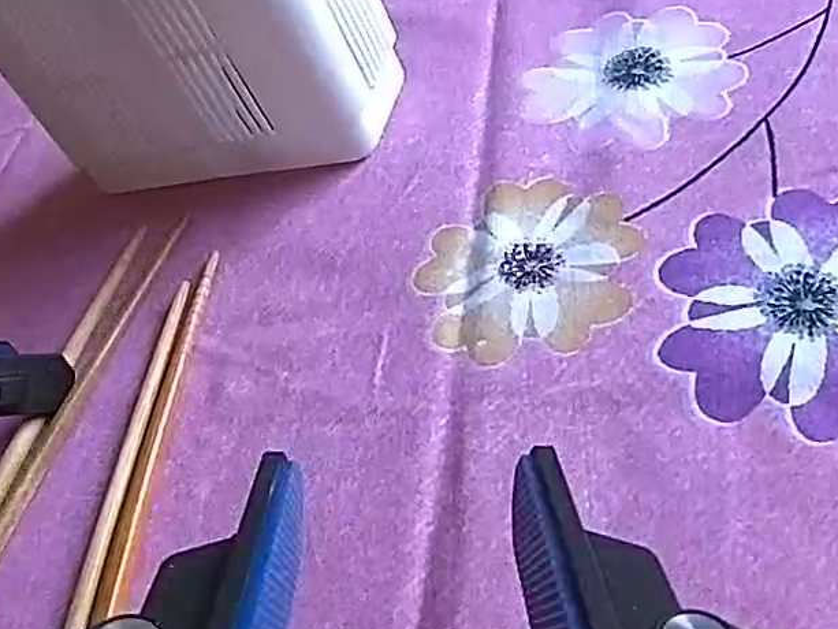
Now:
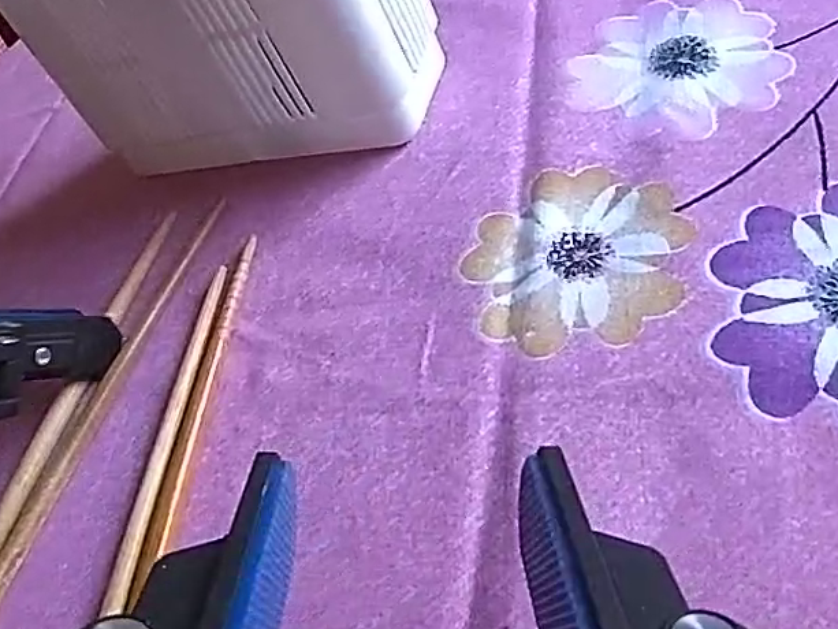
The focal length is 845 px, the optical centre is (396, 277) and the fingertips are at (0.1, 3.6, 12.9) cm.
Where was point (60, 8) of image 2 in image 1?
[26, 30]
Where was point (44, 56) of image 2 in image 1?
[12, 77]
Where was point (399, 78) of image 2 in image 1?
[356, 95]
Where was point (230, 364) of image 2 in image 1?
[192, 378]
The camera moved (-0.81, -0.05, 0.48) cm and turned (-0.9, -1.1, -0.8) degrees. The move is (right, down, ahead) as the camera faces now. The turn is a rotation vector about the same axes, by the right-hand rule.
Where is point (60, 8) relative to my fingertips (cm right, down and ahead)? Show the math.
Same point in image 1: (26, 30)
Lens distortion: too large to triangulate
Depth by eye ≈ 26.0 cm
Right of the camera ≈ -11.4 cm
Down from the camera ≈ -9.1 cm
Offset = (right, down, depth) − fingertips = (-11.4, -9.1, 26.0) − (0.1, 3.6, 12.9) = (-11.5, -12.7, 13.1) cm
Between the fingers? no
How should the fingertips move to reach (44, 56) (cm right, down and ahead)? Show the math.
Same point in image 1: (12, 77)
Lens distortion: too large to triangulate
Depth by eye ≈ 28.4 cm
Right of the camera ≈ -13.0 cm
Down from the camera ≈ -8.1 cm
Offset = (right, down, depth) − fingertips = (-13.0, -8.1, 28.4) − (0.1, 3.6, 12.9) = (-13.1, -11.7, 15.5) cm
Between the fingers? no
